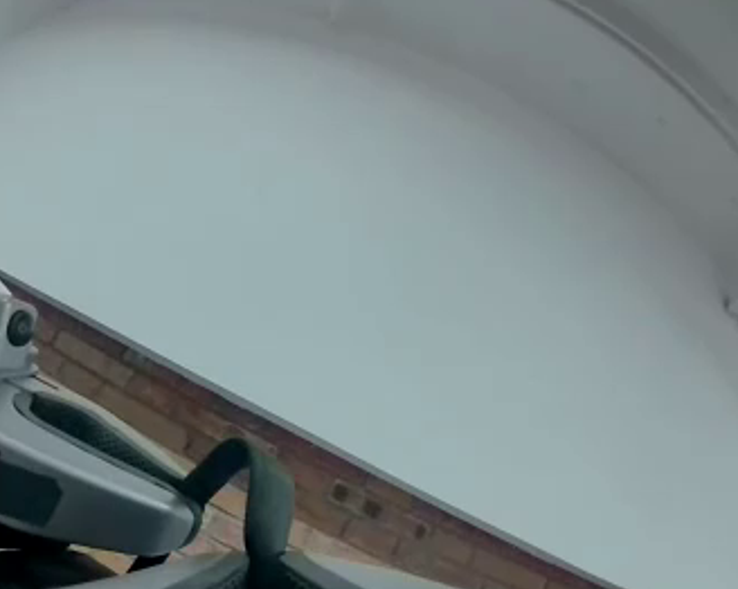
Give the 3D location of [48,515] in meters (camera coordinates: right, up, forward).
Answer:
(-0.101, -0.067, 0.061)

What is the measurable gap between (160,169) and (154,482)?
0.863 metres

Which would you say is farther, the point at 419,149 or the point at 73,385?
the point at 419,149

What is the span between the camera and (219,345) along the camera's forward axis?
1.836 ft

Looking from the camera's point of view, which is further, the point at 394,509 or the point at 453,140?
the point at 453,140

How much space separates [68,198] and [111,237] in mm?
205

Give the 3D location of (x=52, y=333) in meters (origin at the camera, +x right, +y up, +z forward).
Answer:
(-0.743, -0.050, 0.591)

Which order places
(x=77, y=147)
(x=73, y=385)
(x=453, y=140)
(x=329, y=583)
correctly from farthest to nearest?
1. (x=453, y=140)
2. (x=77, y=147)
3. (x=73, y=385)
4. (x=329, y=583)

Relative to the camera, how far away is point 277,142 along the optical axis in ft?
2.901

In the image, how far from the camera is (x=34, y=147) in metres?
0.706

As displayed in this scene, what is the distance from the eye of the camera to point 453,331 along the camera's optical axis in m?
0.721

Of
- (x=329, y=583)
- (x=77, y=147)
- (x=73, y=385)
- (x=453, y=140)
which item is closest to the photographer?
(x=329, y=583)

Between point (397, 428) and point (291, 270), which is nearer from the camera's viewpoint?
point (397, 428)

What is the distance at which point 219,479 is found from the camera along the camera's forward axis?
10.7 cm

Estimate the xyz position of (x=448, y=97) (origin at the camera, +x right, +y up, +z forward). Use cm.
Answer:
(31.6, 72.8, 127.8)

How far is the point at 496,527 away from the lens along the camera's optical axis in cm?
53.8

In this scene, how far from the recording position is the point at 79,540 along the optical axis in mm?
66

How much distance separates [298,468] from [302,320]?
0.304m

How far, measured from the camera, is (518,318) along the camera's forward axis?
0.800 meters

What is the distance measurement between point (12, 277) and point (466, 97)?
5.129 ft

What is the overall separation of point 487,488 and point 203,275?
67.9 cm

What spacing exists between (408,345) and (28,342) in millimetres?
615

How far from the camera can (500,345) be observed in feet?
2.439
